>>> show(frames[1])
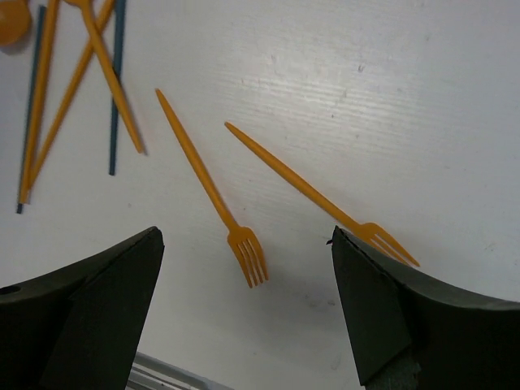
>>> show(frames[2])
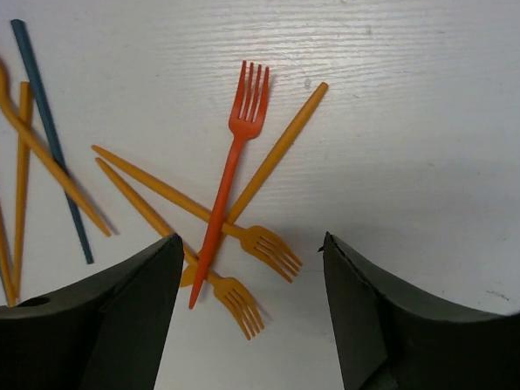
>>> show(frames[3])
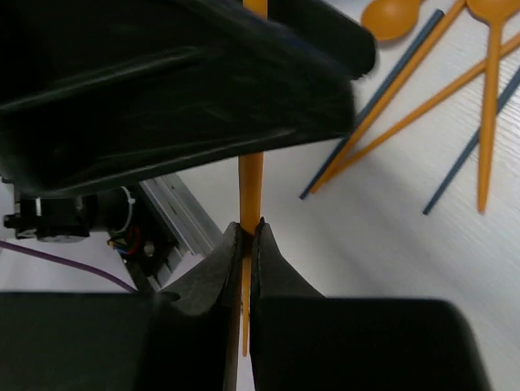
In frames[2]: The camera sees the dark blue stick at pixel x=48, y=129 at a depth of 0.26 m.
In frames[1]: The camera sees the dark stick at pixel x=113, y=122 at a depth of 0.27 m.
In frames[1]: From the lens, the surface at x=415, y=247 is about 0.24 m away.
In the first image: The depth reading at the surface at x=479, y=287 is 0.23 m.
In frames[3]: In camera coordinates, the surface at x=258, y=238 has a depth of 0.12 m.
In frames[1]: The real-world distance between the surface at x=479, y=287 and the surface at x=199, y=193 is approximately 0.22 m.
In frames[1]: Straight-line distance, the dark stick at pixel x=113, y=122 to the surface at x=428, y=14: 0.25 m.
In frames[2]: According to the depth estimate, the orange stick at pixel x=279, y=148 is 0.23 m from the camera.
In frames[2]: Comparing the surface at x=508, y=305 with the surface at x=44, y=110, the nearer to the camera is the surface at x=508, y=305.
